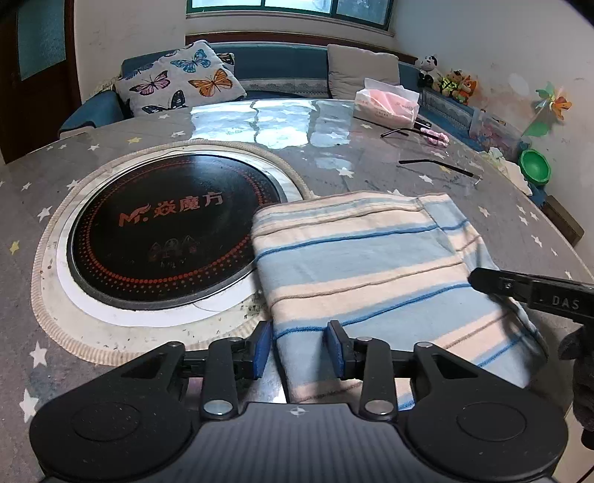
Operator: Looking at this photo, would you say the spot at (163, 70) is nearer to the camera than the spot at (480, 146)?
[1] Yes [2] No
Robot: 1
Operator: I'd like the distance from the camera to the spot at (340, 226).
[1] 21.6 cm [2] 52.5 cm [3] 33.7 cm
Robot: 1
Operator: Please tell me the depth of the spot at (310, 190) as seen from the camera.
[1] 59.5 cm [2] 29.1 cm
Robot: 2
Operator: what's the real distance the spot at (206, 191) to the spot at (340, 226)
[1] 15.2 cm [2] 22.7 cm [3] 34.0 cm
Robot: 1
Operator: is the spot at (400, 327) closer than 28 cm to the camera
[1] No [2] Yes
Robot: 2
Operator: Quick one: the spot at (206, 191) nearer the lens than the spot at (383, 229)?
[1] Yes [2] No
Robot: 2
Operator: How distant is the spot at (383, 229) from the spot at (310, 190)?
[1] 19.1 cm [2] 10.2 cm
Robot: 2
